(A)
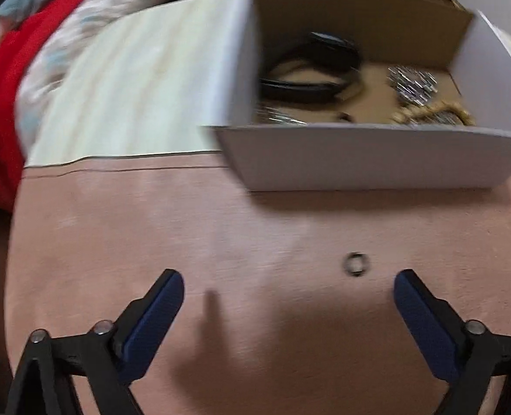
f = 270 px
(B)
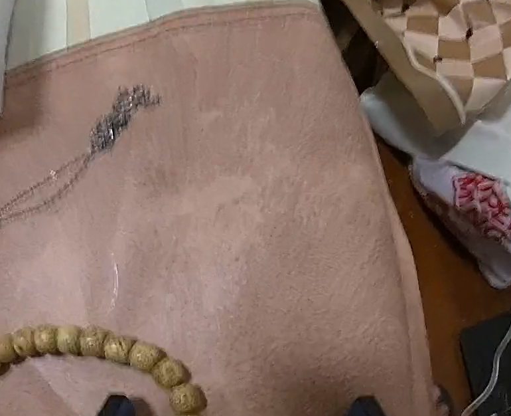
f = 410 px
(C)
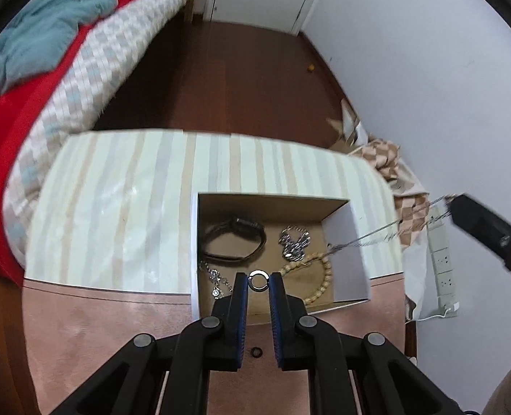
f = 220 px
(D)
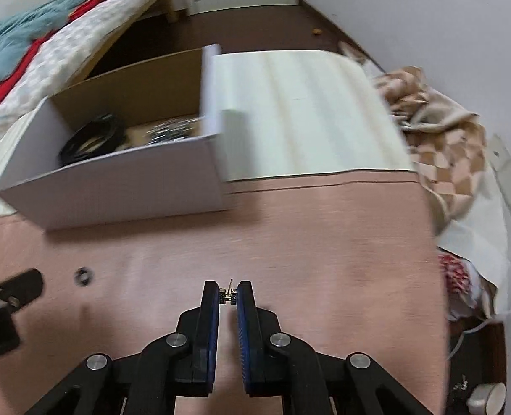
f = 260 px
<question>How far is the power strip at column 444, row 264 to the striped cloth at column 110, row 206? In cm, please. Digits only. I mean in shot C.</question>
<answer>97.8</answer>
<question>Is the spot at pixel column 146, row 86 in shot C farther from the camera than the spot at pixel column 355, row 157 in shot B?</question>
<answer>yes</answer>
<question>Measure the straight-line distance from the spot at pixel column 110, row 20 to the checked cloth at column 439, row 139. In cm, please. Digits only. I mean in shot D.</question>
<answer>110.4</answer>
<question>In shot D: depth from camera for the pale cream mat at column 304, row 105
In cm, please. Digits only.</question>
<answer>23.6</answer>
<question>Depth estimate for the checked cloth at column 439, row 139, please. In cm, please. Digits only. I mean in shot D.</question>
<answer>51.0</answer>
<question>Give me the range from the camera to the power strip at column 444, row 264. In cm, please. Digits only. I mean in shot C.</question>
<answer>58.1</answer>
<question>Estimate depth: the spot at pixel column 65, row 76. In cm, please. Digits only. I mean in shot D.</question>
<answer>43.9</answer>
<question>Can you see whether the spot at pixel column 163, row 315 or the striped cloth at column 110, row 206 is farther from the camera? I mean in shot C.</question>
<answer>striped cloth at column 110, row 206</answer>
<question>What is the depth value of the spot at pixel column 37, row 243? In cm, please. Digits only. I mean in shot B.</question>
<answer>12.9</answer>
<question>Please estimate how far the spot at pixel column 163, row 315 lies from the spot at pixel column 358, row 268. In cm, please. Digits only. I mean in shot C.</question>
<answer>22.1</answer>
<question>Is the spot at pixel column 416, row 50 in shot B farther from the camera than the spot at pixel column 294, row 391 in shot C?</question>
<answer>yes</answer>
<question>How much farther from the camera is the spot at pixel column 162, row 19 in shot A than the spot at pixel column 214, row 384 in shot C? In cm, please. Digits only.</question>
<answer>5.6</answer>
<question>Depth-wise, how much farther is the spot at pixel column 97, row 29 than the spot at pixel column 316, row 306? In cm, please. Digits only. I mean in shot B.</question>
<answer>4.2</answer>
